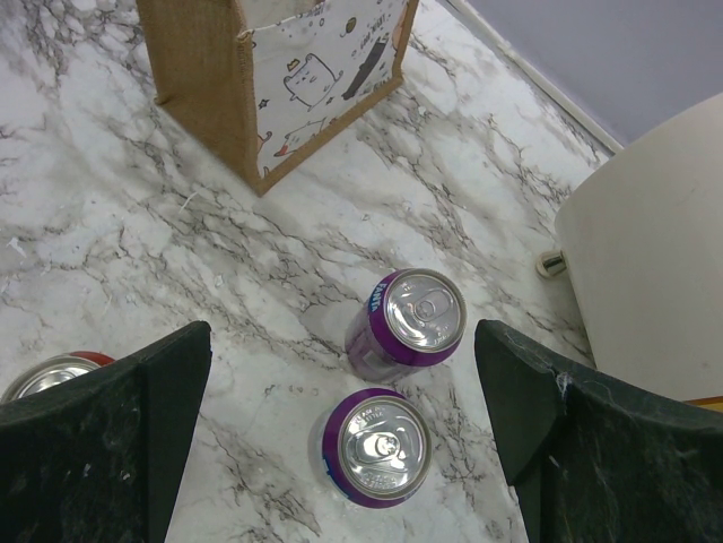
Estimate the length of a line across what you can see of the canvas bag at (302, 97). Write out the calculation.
Actual span ≈ 21.8 cm
Edge pixels: (156, 97), (382, 97)
Span in the image = 382 − 156 = 226 px
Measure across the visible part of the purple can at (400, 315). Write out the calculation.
Actual span ≈ 6.0 cm
Edge pixels: (387, 276), (419, 368)
Span in the image = √((419 − 387)² + (368 − 276)²) = 97 px
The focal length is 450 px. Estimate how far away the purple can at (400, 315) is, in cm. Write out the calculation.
Depth = focal length × actual span / span in the image = 450 × 6.0 / 97 = 27.8 cm
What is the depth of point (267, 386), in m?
0.350
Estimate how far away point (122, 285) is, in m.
0.353
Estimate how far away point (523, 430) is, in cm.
10.7
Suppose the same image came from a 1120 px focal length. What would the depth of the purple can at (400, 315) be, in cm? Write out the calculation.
Depth = focal length × actual span / span in the image = 1120 × 6.0 / 97 = 69.3 cm
